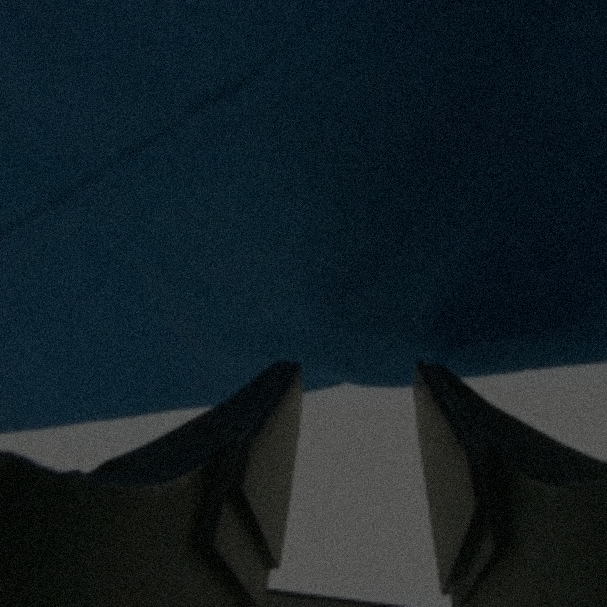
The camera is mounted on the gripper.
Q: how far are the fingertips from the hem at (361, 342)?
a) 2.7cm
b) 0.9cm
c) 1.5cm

a

